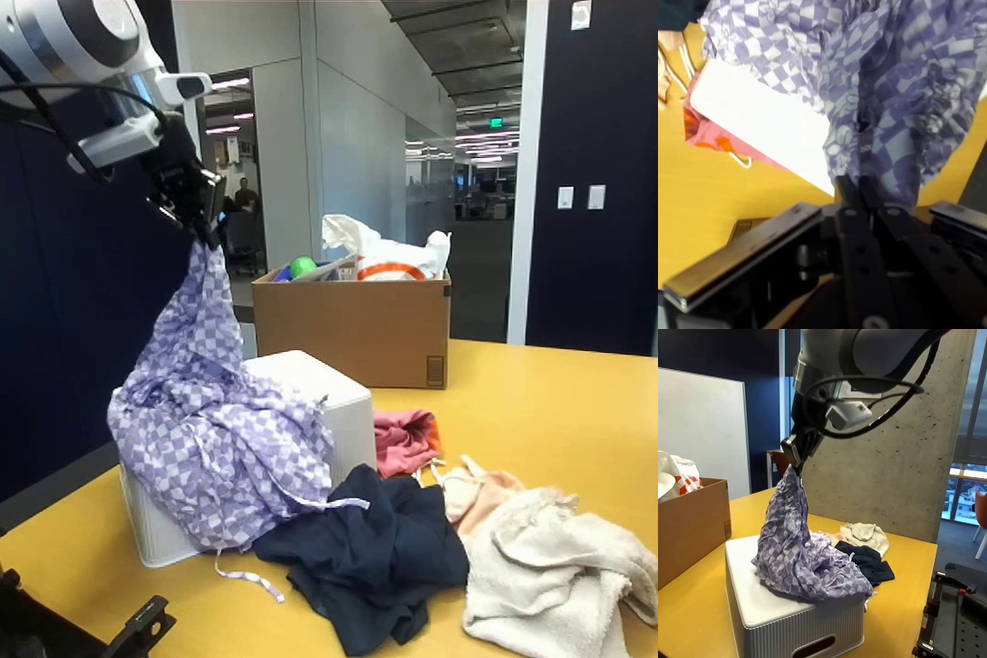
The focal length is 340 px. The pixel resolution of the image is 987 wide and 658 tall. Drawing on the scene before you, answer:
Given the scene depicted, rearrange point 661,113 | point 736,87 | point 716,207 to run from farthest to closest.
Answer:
1. point 716,207
2. point 661,113
3. point 736,87

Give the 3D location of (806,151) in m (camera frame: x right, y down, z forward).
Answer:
(-0.022, -0.017, 0.441)

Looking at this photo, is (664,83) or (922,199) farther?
(922,199)

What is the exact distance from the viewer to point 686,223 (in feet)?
2.707

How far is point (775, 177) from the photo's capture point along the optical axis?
69.9 centimetres

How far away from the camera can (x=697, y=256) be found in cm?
90.9

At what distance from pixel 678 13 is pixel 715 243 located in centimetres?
60.6

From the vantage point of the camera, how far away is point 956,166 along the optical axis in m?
0.636

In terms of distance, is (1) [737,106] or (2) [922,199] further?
(2) [922,199]

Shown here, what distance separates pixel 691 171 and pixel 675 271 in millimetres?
426

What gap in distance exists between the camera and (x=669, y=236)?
0.866 meters

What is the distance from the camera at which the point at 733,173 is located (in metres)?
0.702

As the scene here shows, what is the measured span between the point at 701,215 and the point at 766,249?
754 millimetres

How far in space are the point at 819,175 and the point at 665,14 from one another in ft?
1.000

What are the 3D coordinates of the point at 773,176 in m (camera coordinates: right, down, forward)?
(-0.104, 0.026, 0.698)

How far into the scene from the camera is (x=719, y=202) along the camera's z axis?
0.762 meters

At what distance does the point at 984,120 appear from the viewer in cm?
57.4

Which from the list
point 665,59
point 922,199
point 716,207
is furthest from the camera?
point 716,207

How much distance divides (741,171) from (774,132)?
294 millimetres

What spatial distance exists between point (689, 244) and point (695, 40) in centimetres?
56.6

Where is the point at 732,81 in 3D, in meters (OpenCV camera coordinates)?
(-0.109, -0.100, 0.398)

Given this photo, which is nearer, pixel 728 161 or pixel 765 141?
pixel 765 141

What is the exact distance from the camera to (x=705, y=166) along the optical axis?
697mm
